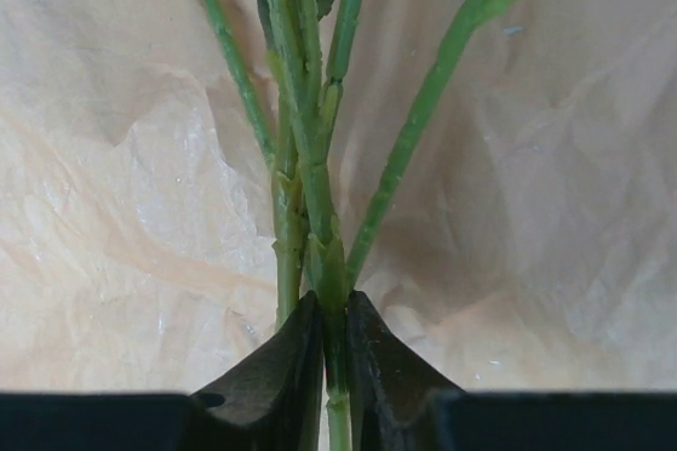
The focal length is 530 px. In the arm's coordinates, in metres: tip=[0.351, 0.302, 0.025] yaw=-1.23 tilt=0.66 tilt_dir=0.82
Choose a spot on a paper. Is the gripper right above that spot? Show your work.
Paper: pixel (609, 253)
Spot straight below the gripper: (346, 290)
Offset right in the picture ≈ 0.070 m
Offset up in the picture ≈ 0.020 m
Picture right, in the arm's axes = (cos(yaw), sin(yaw)) = (cos(-1.23), sin(-1.23)) = (0.334, -0.942)
Picture up, in the arm's axes = (-sin(yaw), cos(yaw)) = (0.942, 0.334)
Move = offset right × picture right + offset up × picture up = 0.070 × (0.334, -0.942) + 0.020 × (0.942, 0.334) = (0.042, -0.059) m
New position = tip + move = (0.351, 0.302) + (0.042, -0.059) = (0.393, 0.243) m
Distance to move = √(0.042² + (-0.059)²) = 0.072 m
Lined up (within 0.02 m)? 0.072 ≥ 0.02, so no
